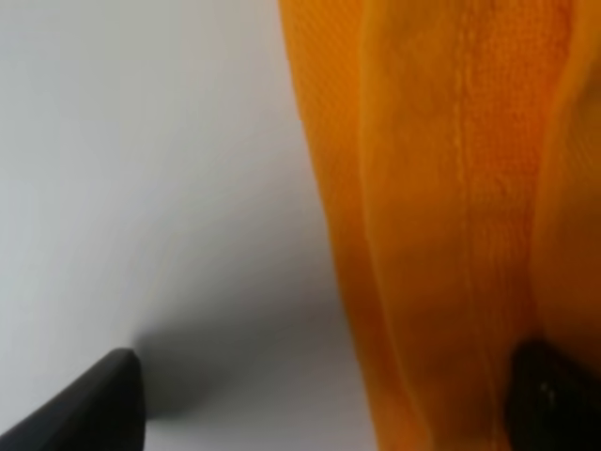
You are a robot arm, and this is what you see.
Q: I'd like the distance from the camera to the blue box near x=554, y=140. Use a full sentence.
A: There isn't a blue box in this view.
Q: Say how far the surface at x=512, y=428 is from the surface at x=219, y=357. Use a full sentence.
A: From the surface at x=512, y=428 to the surface at x=219, y=357 it is 0.06 metres.
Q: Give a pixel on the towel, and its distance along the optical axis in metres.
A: x=451, y=215, 0.11 metres
